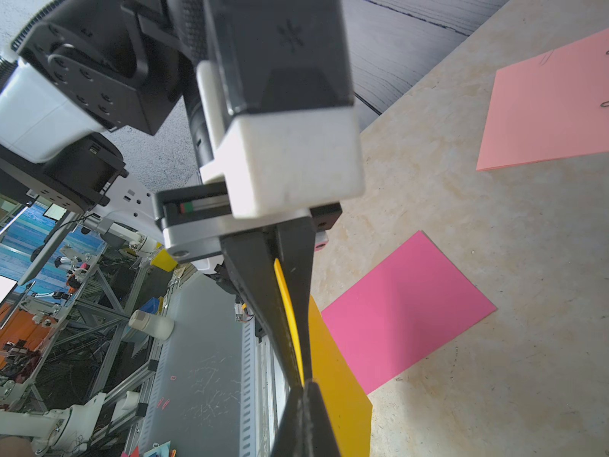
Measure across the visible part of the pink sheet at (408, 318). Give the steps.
Physical span: about 13.7 cm
Endpoints: (374, 268), (431, 351)
Apparent span = sqrt((431 - 374)^2 + (351 - 268)^2) = 101 px
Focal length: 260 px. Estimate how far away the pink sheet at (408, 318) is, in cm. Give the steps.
Depth = focal length * physical span / apparent span = 260 * 13.7 / 101 = 35.3 cm
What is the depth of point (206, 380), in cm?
56.7
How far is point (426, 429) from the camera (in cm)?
27.9
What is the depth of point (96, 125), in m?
0.217
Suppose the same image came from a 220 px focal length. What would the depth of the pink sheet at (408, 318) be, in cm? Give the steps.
Depth = focal length * physical span / apparent span = 220 * 13.7 / 101 = 29.8 cm
